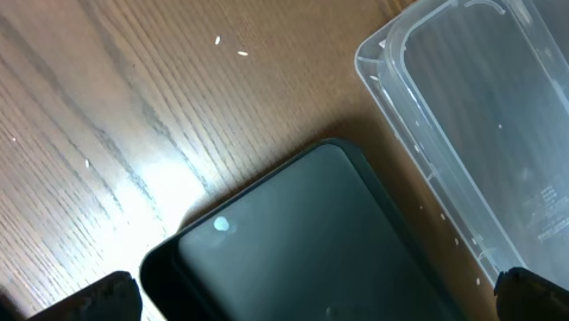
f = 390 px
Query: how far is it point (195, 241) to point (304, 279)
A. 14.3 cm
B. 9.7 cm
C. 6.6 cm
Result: B
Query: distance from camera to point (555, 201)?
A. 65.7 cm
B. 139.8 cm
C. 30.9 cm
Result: C
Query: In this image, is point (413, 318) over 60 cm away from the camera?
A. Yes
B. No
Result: B
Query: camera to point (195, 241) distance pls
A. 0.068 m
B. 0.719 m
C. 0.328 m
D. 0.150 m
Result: C
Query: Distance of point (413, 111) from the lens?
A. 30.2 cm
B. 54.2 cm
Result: A
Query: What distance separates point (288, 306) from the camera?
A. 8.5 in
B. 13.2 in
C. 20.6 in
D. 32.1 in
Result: B
